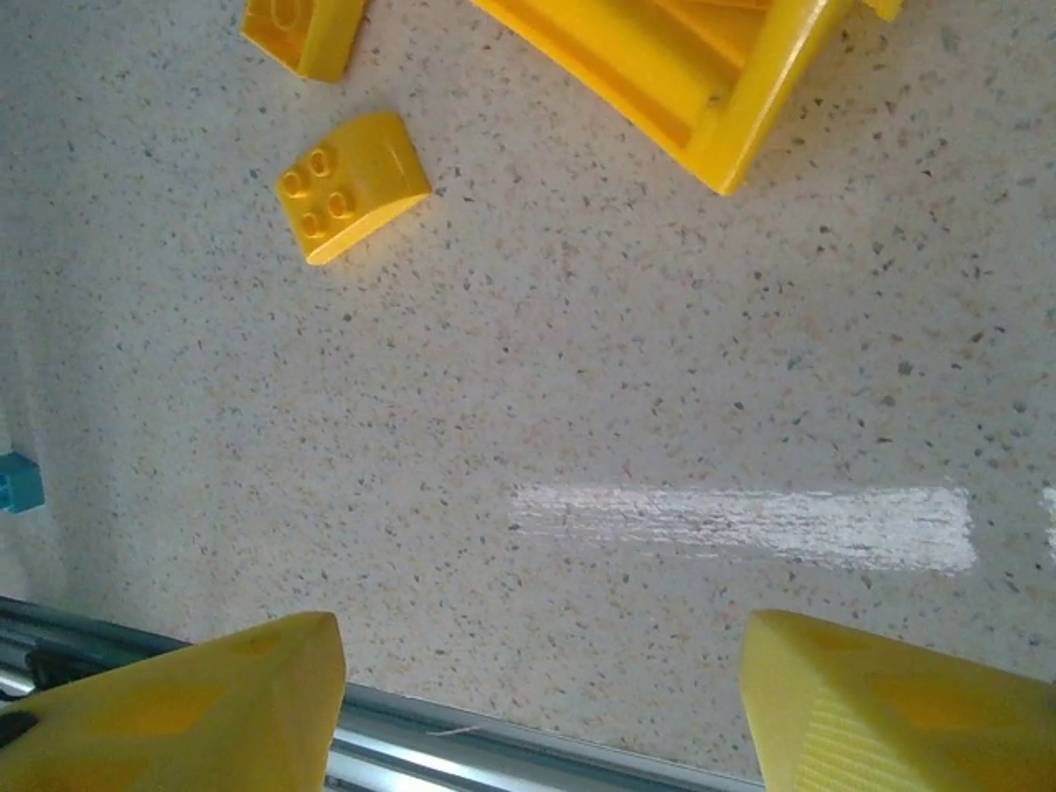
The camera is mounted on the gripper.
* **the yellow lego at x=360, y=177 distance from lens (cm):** 22.4
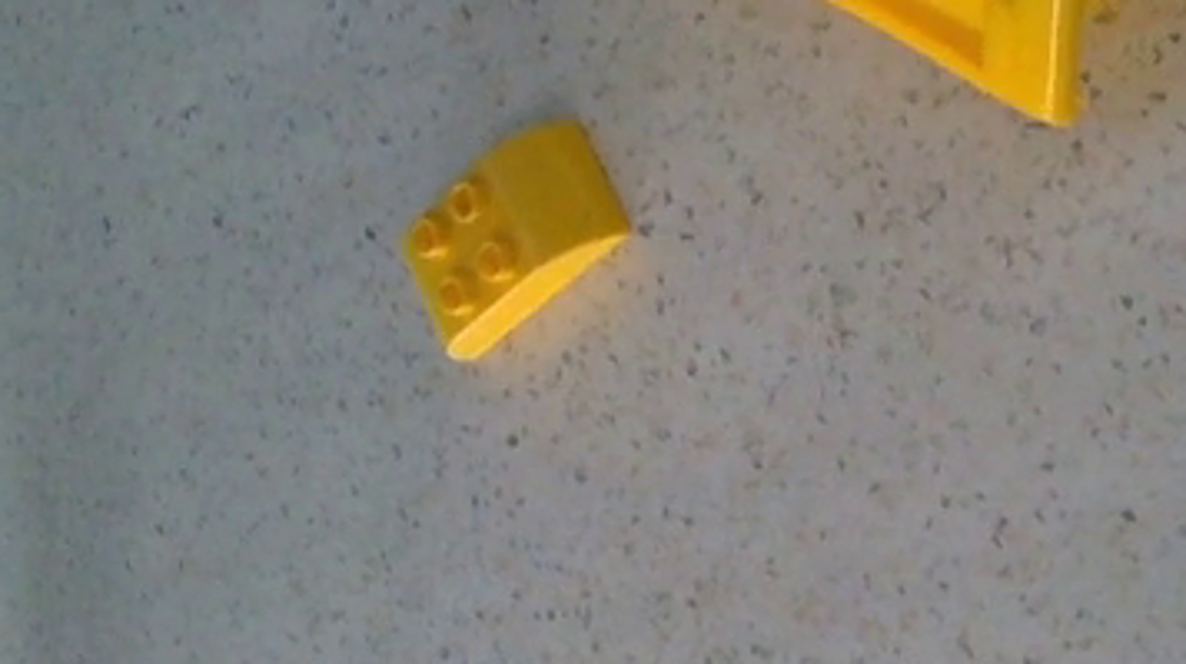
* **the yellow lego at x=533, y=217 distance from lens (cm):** 30.1
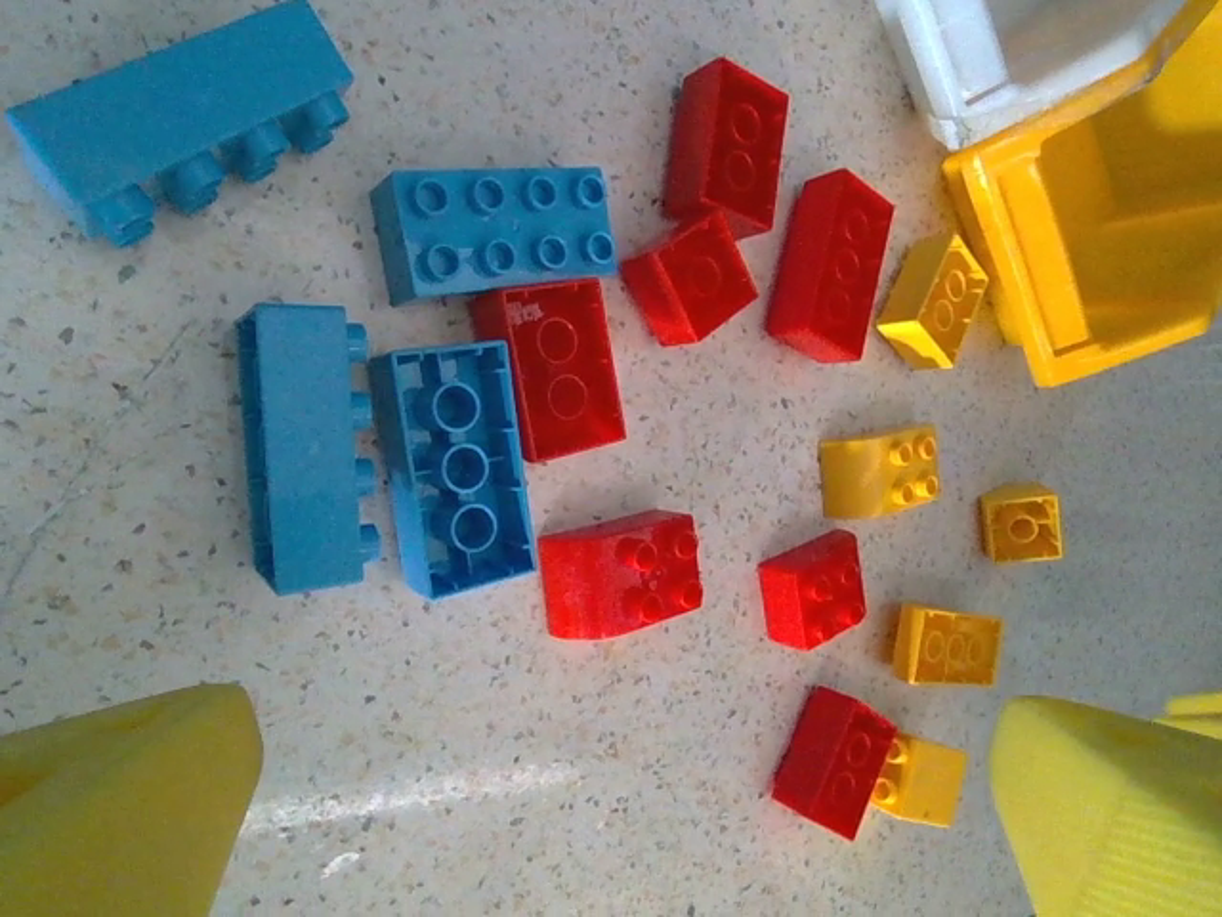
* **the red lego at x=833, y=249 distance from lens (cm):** 26.8
